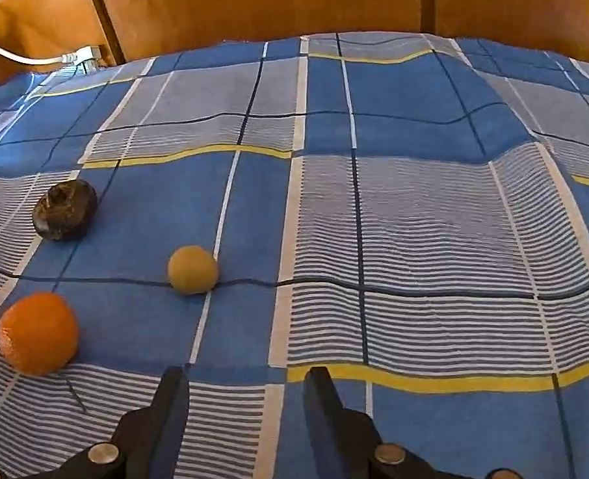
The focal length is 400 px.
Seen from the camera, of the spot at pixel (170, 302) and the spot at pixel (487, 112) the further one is the spot at pixel (487, 112).
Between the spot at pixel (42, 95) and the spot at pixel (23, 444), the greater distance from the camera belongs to the spot at pixel (42, 95).
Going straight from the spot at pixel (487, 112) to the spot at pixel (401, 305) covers 0.179 m.
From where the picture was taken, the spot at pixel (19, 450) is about 0.129 m away.
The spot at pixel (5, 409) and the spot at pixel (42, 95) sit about 0.403 m from each other.
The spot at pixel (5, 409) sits 0.142 m from the camera.
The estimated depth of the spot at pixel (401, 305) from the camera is 0.180 m.
